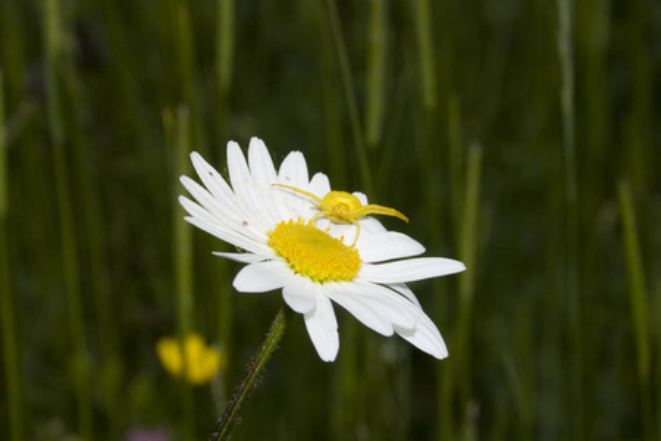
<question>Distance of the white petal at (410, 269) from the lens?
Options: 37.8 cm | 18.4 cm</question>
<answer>18.4 cm</answer>
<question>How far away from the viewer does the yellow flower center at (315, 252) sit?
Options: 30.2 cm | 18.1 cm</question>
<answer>18.1 cm</answer>
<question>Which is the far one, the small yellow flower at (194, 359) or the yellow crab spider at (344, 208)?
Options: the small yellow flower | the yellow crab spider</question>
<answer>the small yellow flower</answer>
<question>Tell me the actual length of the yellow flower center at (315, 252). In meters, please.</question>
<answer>0.014 m</answer>
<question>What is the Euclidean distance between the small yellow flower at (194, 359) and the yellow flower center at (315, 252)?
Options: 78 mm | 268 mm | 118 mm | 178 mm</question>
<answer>118 mm</answer>
